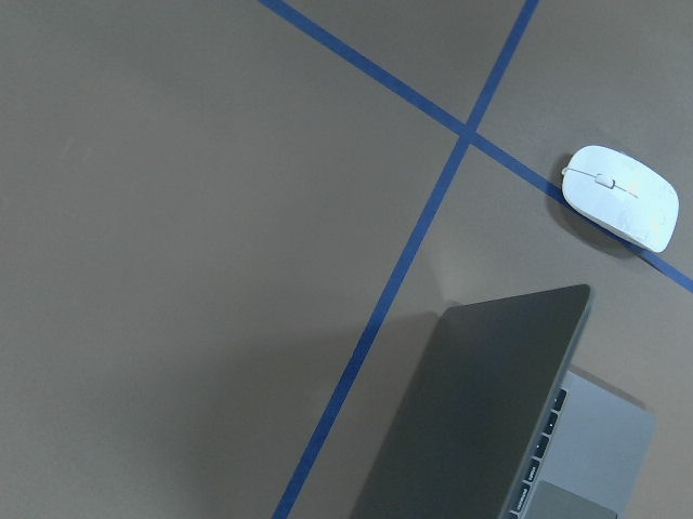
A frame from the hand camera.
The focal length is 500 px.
Looking at the picture, what's the actual width of the white mouse (m)? Number only.
Answer:
0.060
Compute the real length of the white mouse. (Unit: m) Number only.
Answer:
0.103
depth from camera for the white mouse
(Unit: m) Number only.
Answer:
0.382
